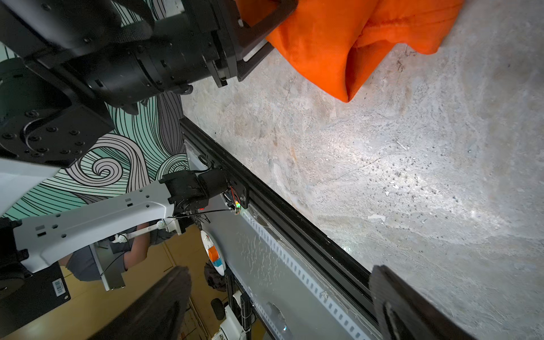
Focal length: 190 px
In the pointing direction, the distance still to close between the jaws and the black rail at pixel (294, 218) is 21.4 centimeters.
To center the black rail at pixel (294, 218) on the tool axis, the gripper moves 3.3 centimeters to the right and 14.6 centimeters down.
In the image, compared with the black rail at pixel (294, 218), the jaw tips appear lower.
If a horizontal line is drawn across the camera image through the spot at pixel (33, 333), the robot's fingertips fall above it.
